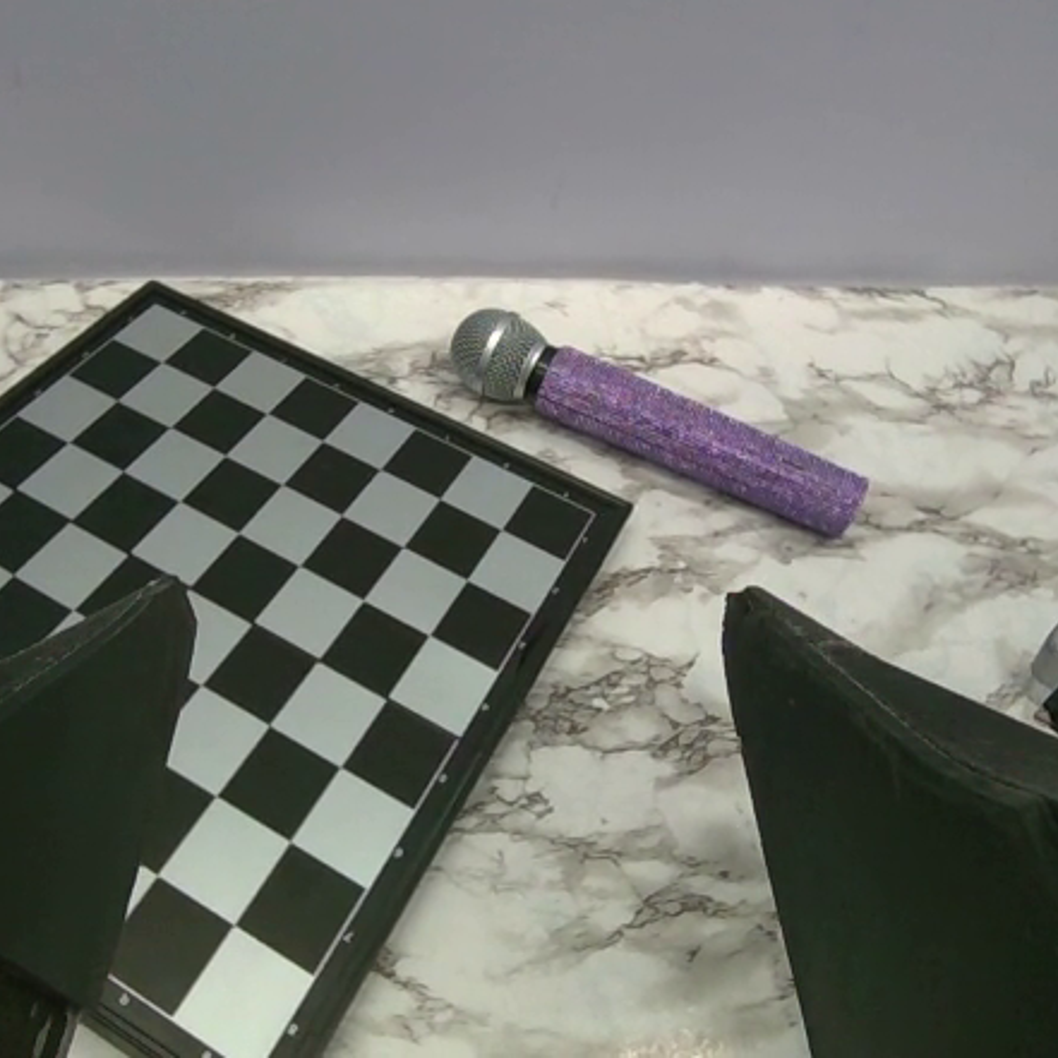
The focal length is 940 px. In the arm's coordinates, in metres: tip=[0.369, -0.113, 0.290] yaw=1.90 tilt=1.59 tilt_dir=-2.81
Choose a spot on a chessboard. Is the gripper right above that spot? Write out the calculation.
Chessboard: at (387, 567)
Going straight down, the gripper lands at: (394, 1013)
Offset right in the picture ~ -0.016 m
Offset up in the picture ~ 0.187 m
Picture right, in the arm's axes = (cos(yaw), sin(yaw)) = (cos(1.90), sin(1.90)) = (-0.323, 0.946)
Picture up, in the arm's axes = (-sin(yaw), cos(yaw)) = (-0.946, -0.323)
Move = offset right * picture right + offset up * picture up = -0.016 * (-0.323, 0.946) + 0.187 * (-0.946, -0.323) = (-0.172, -0.076) m
Goal = tip + move = (0.369, -0.113) + (-0.172, -0.076) = (0.197, -0.189) m
Length of the move = sqrt((-0.172)**2 + (-0.076)**2) = 0.188 m
Lined up (within 0.02 m)? 0.188 >= 0.02, so no
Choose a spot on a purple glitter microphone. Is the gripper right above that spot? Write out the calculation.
Purple glitter microphone: at (500, 351)
Going straight down, the gripper lands at: (394, 1013)
Offset right in the picture ~ 0.036 m
Offset up in the picture ~ 0.318 m
Picture right, in the arm's axes = (cos(yaw), sin(yaw)) = (cos(1.90), sin(1.90)) = (-0.323, 0.946)
Picture up, in the arm's axes = (-sin(yaw), cos(yaw)) = (-0.946, -0.323)
Move = offset right * picture right + offset up * picture up = 0.036 * (-0.323, 0.946) + 0.318 * (-0.946, -0.323) = (-0.312, -0.069) m
Goal = tip + move = (0.369, -0.113) + (-0.312, -0.069) = (0.057, -0.182) m
Length of the move = sqrt((-0.312)**2 + (-0.069)**2) = 0.320 m
Lined up (within 0.02 m)? 0.320 >= 0.02, so no
